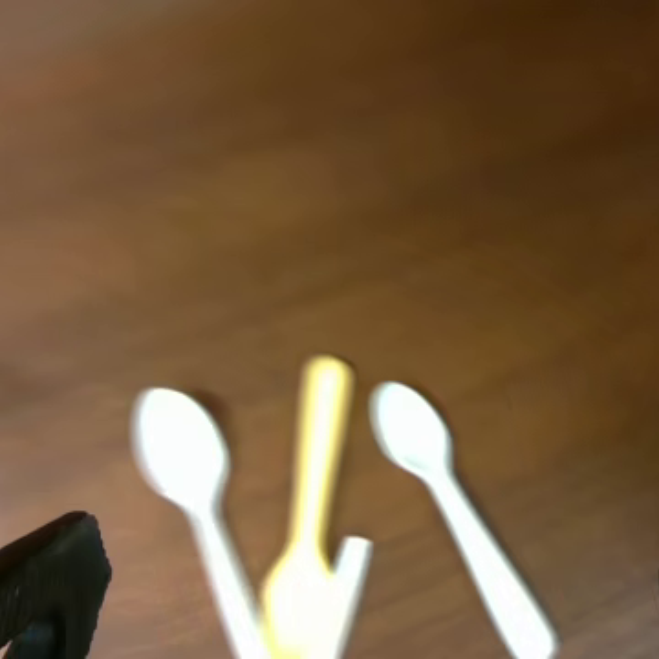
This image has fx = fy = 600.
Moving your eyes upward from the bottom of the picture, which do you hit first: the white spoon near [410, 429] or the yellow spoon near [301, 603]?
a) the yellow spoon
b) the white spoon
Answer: a
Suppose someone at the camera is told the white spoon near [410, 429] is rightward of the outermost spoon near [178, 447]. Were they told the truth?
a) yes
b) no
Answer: a
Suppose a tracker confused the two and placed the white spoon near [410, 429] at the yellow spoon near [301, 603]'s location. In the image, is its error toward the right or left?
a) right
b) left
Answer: b
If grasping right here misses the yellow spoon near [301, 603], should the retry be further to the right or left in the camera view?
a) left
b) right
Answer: a
